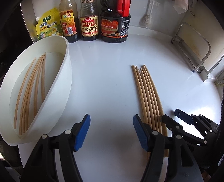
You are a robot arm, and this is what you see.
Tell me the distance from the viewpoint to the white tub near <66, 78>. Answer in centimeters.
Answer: 12
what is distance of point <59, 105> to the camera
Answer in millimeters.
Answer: 117
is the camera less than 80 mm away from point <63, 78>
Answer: Nope
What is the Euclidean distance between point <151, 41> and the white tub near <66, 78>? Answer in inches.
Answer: 14
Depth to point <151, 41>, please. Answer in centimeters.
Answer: 29
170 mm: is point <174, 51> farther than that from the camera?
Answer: Yep
